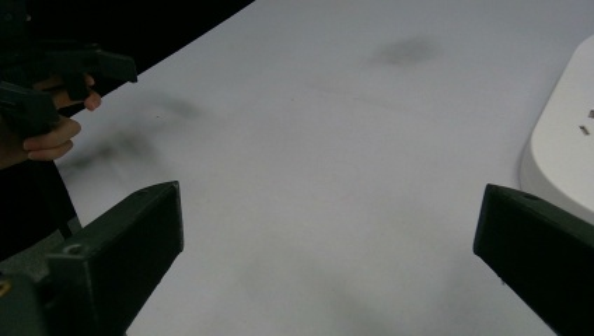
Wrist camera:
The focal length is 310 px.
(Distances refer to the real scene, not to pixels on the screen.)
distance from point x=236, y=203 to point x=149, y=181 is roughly 11.8 cm
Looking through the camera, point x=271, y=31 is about 47.5 cm away.
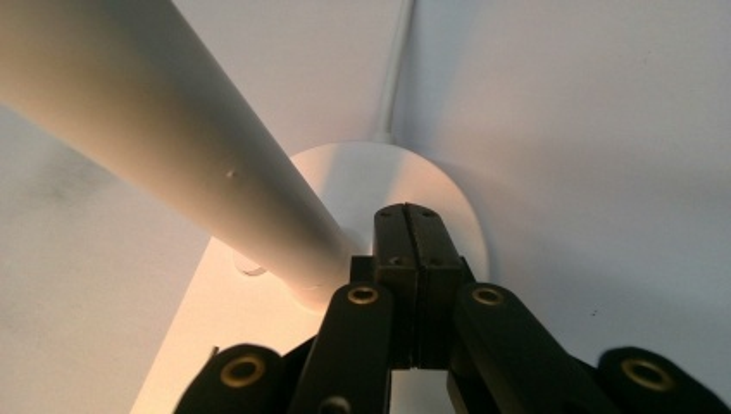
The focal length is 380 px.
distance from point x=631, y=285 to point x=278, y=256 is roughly 11.7 cm
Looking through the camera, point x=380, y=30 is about 20.8 cm away.
